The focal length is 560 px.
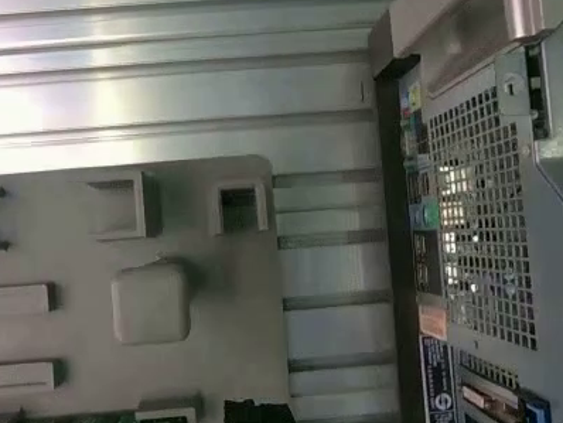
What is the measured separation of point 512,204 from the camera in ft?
0.798

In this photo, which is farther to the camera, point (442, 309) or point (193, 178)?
point (193, 178)

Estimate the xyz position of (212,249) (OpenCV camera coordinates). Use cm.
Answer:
(-4.4, 2.4, 35.3)

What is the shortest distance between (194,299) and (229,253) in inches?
1.42

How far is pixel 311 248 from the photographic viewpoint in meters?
0.368

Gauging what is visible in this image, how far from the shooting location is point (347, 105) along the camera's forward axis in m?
0.374

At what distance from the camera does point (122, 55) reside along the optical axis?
0.357 metres

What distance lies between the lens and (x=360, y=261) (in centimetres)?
37.1

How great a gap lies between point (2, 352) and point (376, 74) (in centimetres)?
28.9

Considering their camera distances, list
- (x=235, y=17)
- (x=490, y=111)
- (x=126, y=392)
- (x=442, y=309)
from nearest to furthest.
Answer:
1. (x=490, y=111)
2. (x=442, y=309)
3. (x=126, y=392)
4. (x=235, y=17)

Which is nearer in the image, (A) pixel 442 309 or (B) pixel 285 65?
(A) pixel 442 309

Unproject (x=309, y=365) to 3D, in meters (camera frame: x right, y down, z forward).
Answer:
(0.017, 0.100, 0.366)

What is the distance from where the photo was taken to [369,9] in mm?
378

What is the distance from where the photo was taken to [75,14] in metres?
0.355

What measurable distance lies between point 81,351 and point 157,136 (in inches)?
5.69

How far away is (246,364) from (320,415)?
0.059 m

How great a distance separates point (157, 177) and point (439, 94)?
0.172 metres

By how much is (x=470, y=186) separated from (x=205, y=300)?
170 millimetres

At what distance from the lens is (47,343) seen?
13.20 inches

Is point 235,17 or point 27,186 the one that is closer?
point 27,186

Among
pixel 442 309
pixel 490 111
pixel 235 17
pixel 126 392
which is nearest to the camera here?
pixel 490 111

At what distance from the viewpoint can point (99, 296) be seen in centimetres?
34.1

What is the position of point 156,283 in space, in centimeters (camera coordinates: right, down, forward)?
(-4.8, 2.8, 21.2)
